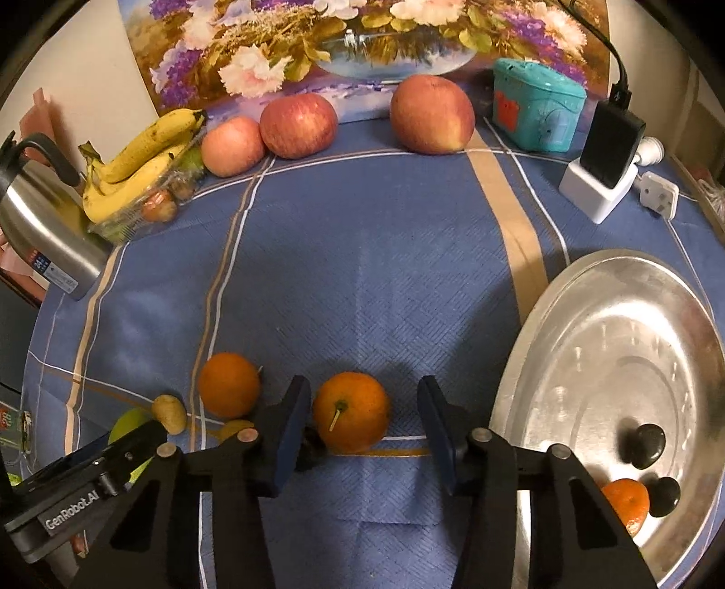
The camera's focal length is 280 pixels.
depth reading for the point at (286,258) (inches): 7
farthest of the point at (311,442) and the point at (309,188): point at (309,188)
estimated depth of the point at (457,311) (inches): 6
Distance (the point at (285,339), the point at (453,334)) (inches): 4
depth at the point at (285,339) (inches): 6
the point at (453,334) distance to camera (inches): 5
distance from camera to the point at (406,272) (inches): 6
